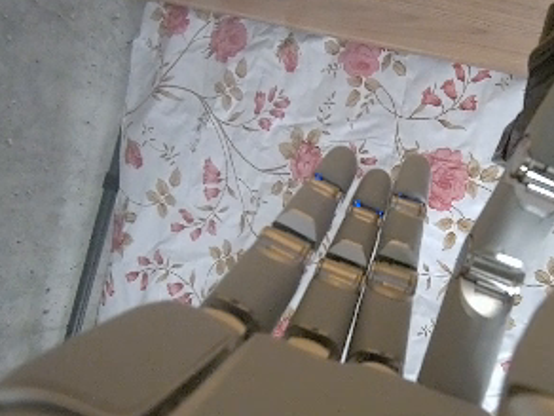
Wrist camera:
am i right that the surface at (x=471, y=86) is further from camera than the surface at (x=202, y=0)
Yes or no? no
am i right that the surface at (x=475, y=179) is further from camera than the surface at (x=38, y=333)
Yes or no? no
am i right that the surface at (x=19, y=358) is further from camera than the surface at (x=473, y=202)
Yes or no? yes
What is the depth value of the surface at (x=480, y=189)? Roughly is fine. Answer in a sentence. Measured from the camera, the surface at (x=480, y=189) is 52 cm away.
dist the surface at (x=19, y=358) to the surface at (x=475, y=179)? Roughly is fine. Answer in a sentence. A straight line from the surface at (x=19, y=358) to the surface at (x=475, y=179) would be 75 cm long.
